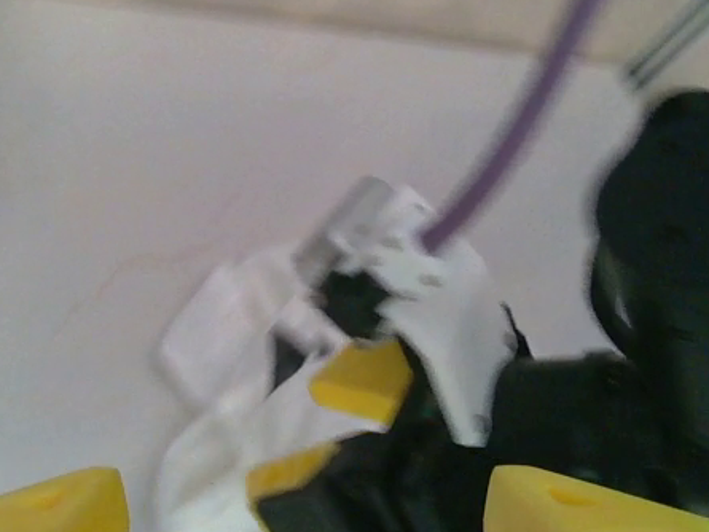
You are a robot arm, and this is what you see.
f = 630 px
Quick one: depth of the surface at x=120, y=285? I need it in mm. The range from the camera to the surface at x=120, y=285 is 439 mm.
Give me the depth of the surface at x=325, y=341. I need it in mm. The surface at x=325, y=341 sits 478 mm from the camera.
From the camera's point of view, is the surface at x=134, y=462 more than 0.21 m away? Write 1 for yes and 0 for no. 1
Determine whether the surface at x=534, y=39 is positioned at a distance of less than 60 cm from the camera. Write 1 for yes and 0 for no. 0
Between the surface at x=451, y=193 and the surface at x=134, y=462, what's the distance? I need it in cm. A straight line from the surface at x=451, y=193 to the surface at x=134, y=462 would be 39.1 cm long.
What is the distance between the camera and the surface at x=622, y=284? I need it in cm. Relative to the camera, the surface at x=622, y=284 sits at a depth of 13.4 cm.
